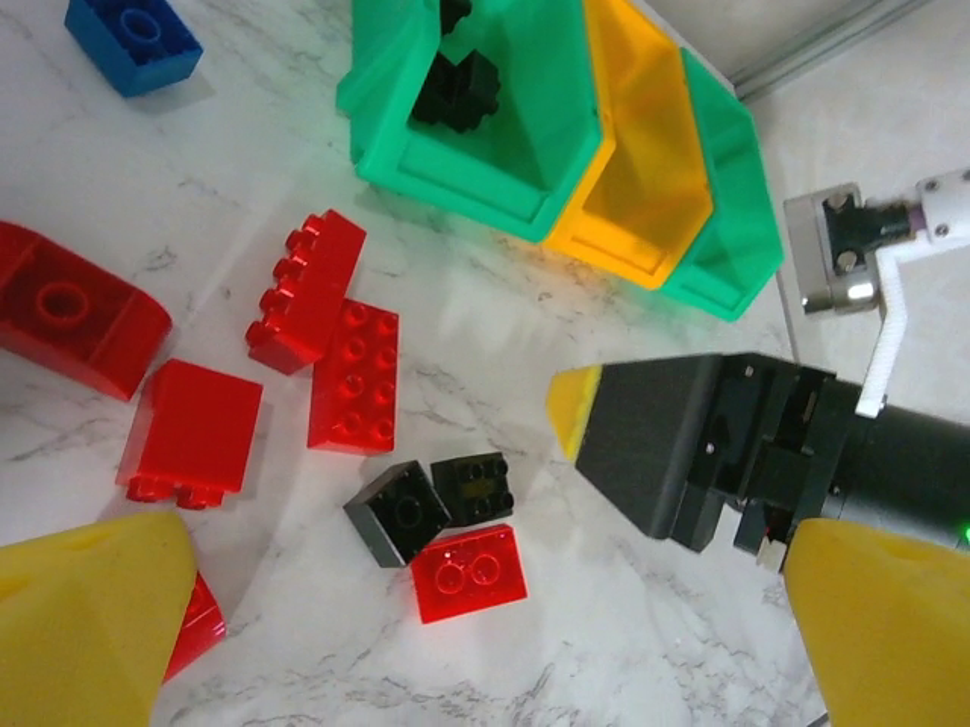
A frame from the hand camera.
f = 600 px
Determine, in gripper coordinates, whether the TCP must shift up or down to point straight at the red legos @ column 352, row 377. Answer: Down.
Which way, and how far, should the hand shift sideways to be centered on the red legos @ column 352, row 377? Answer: 5.7 cm left.
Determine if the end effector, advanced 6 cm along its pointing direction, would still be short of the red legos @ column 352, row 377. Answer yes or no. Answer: Yes.
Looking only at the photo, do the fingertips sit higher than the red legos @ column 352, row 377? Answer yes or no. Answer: No.
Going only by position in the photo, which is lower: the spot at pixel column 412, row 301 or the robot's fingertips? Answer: The robot's fingertips.
